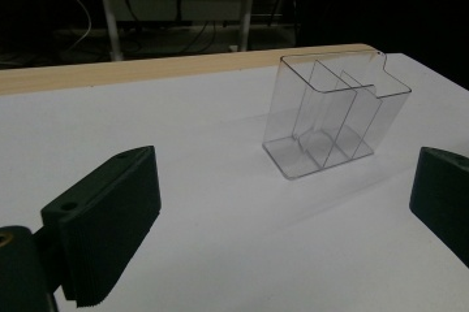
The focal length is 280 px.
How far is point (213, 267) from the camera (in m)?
0.205
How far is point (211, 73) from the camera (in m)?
0.406
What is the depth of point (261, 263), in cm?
21.4
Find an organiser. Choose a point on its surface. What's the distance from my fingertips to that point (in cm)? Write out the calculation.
Where the fingertips would meet: at (291, 174), depth ~ 11.4 cm
Organiser: at (332, 117), depth ~ 23.9 cm
Ahead = object depth - fingertip depth = 23.9 - 11.4 = 12.5 cm
Right of the fingertips ~ 4.6 cm
Down from the fingertips ~ -4.0 cm
Total distance = sqrt(ahead**2 + right**2 + down**2) = sqrt(12.5**2 + 4.6**2 + (-4.0)**2) = 13.9 cm
